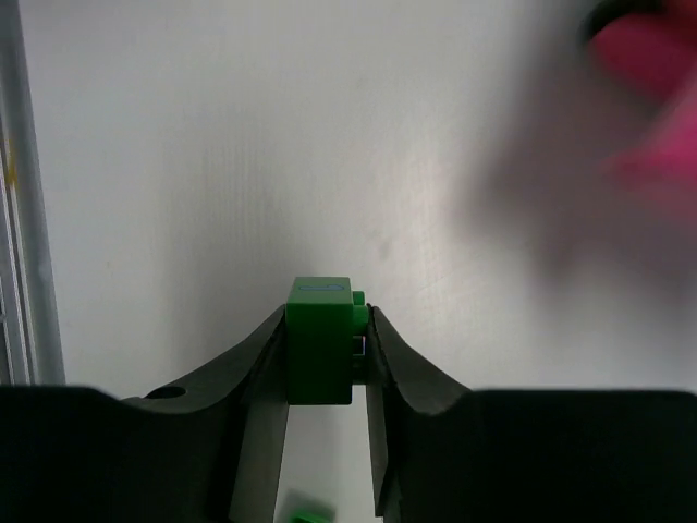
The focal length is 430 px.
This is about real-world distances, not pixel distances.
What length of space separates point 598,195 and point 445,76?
0.389ft

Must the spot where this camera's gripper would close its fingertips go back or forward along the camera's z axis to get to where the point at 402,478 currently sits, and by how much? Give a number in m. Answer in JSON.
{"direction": "back", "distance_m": 0.090}

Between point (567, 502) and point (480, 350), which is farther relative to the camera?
point (480, 350)

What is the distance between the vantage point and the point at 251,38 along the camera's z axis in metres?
0.257

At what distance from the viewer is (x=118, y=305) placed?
266 mm

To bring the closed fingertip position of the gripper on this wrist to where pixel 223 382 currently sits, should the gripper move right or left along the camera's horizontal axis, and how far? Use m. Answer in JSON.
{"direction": "left", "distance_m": 0.017}

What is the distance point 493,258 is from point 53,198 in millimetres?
276

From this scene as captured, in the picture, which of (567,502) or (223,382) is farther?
(223,382)

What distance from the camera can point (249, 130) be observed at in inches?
10.23

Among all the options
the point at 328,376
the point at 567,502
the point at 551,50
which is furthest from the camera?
the point at 551,50

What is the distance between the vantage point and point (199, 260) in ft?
0.867

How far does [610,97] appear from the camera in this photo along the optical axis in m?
0.257

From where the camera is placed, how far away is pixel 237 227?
263 mm

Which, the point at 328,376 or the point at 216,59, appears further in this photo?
the point at 216,59

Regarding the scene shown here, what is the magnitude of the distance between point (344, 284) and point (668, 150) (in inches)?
4.55

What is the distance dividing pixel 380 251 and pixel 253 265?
0.079 metres

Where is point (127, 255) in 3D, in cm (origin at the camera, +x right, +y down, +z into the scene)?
(-13.8, -0.8, 26.5)

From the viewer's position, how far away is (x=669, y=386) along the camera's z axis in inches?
10.49

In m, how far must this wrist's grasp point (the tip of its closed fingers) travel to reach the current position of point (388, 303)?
0.120

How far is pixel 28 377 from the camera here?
0.270 metres

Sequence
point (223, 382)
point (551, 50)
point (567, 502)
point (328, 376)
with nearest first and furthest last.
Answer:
1. point (567, 502)
2. point (223, 382)
3. point (328, 376)
4. point (551, 50)

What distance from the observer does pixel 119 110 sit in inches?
10.23

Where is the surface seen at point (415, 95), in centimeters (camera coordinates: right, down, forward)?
(4.0, -10.5, 25.8)

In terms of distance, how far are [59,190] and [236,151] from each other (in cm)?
11.4

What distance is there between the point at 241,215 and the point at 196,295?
5.8 centimetres

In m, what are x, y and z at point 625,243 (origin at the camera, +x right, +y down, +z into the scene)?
(0.172, -0.015, 0.262)

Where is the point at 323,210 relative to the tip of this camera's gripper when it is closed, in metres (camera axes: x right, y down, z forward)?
(-0.009, -0.052, 0.113)
